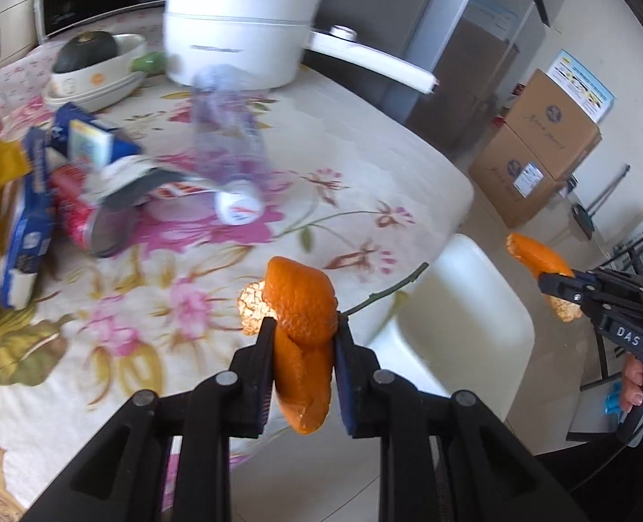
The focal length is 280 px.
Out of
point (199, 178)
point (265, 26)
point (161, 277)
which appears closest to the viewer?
point (199, 178)

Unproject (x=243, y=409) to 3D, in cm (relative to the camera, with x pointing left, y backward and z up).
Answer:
(2.1, -6.7, -4.2)

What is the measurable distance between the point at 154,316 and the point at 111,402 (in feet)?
0.227

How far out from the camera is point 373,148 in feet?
1.087

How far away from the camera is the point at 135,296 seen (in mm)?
160

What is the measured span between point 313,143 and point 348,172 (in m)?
0.058

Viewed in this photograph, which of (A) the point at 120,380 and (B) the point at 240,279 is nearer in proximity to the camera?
(A) the point at 120,380

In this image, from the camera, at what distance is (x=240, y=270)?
19.3cm

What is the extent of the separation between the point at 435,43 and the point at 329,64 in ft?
0.944

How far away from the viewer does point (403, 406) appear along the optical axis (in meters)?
0.066

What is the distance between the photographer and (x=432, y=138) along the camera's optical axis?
0.682 m

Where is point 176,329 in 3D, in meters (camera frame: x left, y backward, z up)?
(0.095, -0.159, -0.046)

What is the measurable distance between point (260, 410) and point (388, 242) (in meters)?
0.204

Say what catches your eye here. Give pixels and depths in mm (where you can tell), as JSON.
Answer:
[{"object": "clear plastic bottle", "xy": [227, 155]}, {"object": "curled orange peel", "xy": [302, 307], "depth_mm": 102}, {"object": "red can", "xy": [88, 217], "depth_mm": 129}]

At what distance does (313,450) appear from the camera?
396 mm

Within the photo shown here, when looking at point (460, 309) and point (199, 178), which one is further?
point (460, 309)

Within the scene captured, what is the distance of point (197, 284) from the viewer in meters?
0.179

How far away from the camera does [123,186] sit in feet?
0.387
